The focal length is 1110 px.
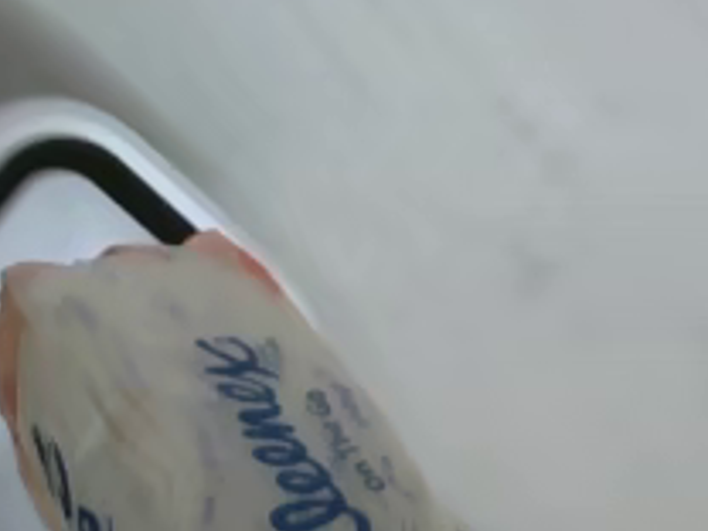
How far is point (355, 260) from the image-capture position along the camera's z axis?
0.920 ft

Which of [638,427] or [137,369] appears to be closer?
[137,369]

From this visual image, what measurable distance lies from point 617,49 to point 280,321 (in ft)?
0.43

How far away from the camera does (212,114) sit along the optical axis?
258 mm

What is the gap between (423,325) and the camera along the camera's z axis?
29.2 cm

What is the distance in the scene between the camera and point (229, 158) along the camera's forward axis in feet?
0.88

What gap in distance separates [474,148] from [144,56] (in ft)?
0.25

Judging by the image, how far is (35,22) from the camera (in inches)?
9.98

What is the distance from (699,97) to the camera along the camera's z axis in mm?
216

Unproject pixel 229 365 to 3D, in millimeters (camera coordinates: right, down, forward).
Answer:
(-11, 9, 95)

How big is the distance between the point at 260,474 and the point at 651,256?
0.582 ft

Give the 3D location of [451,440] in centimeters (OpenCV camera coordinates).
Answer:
(2.8, 5.2, 32.9)

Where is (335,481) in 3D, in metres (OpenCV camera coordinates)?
(-0.002, 0.018, 0.089)

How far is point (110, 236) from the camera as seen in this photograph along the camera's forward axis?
8.01 inches

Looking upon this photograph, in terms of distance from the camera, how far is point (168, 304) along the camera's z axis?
100 mm

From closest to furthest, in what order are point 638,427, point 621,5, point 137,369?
point 137,369, point 621,5, point 638,427

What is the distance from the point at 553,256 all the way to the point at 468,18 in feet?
0.21

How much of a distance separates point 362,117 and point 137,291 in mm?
149

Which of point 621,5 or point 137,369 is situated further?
point 621,5

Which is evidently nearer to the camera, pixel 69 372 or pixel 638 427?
pixel 69 372

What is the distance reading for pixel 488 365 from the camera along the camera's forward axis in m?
0.30

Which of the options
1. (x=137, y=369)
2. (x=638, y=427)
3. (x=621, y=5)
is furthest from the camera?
(x=638, y=427)
